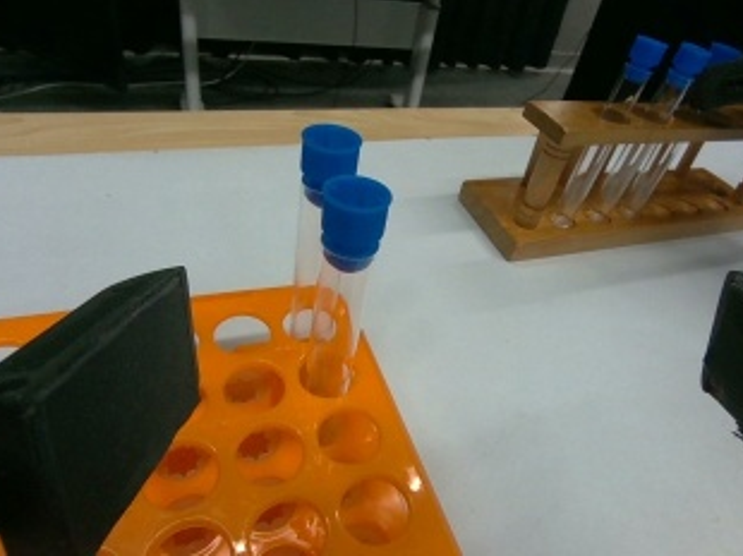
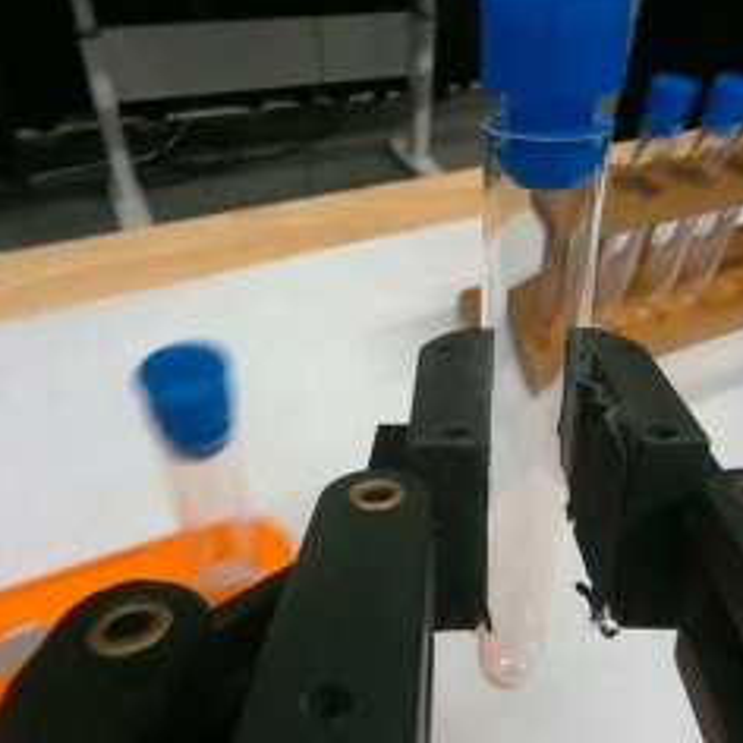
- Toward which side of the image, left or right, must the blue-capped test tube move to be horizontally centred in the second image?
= left
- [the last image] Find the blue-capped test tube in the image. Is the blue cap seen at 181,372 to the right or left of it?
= left
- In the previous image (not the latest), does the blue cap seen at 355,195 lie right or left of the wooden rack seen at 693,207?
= left
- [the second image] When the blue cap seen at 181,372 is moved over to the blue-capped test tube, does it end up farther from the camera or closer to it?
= closer
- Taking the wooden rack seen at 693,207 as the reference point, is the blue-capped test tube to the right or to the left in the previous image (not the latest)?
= left
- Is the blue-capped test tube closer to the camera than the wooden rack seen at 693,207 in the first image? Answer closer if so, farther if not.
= closer
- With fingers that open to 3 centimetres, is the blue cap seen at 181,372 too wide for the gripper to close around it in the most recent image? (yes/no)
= no
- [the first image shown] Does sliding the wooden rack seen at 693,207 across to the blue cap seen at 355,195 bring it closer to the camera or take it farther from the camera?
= closer
